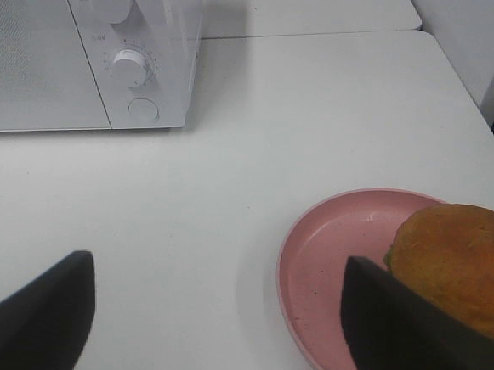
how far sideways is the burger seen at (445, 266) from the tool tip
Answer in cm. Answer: 14.2 cm right
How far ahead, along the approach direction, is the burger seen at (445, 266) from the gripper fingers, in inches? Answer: 4.9 in
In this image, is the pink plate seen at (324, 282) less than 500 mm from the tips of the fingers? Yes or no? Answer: yes
